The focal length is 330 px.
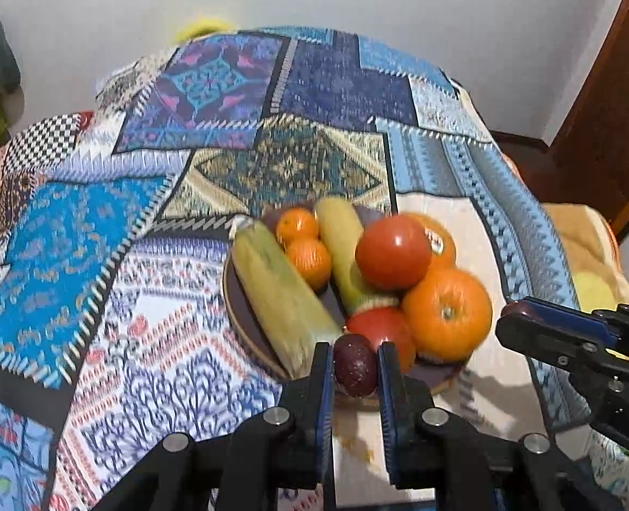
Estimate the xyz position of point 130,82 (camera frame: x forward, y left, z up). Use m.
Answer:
(0.453, 0.327, 0.295)

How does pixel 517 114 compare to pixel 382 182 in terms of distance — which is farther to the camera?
pixel 517 114

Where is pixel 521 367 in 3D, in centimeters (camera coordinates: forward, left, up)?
(21.6, -16.2, -8.9)

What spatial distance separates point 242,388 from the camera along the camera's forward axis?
0.612 feet

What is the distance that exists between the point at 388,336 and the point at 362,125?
32.1 centimetres

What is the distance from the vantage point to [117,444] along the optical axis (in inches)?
5.73

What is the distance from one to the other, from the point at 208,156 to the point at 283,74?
0.176 metres

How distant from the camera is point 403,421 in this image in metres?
0.074

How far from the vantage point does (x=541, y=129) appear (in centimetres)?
175.7

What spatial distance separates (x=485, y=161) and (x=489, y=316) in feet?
0.966

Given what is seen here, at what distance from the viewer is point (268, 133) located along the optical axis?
1.247ft

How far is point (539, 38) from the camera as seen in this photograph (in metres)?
1.197

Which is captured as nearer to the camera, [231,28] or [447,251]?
[447,251]

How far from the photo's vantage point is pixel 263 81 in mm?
424

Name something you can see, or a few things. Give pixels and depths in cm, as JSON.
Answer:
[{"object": "dark plate", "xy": [239, 320], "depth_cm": 19.4}, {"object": "dark red grape", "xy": [355, 364], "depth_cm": 11.2}, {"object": "quilt", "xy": [87, 255], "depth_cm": 24.5}]

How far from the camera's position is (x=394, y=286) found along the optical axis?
199 millimetres

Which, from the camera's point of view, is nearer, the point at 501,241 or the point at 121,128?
the point at 501,241

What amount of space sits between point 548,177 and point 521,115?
1.421 feet
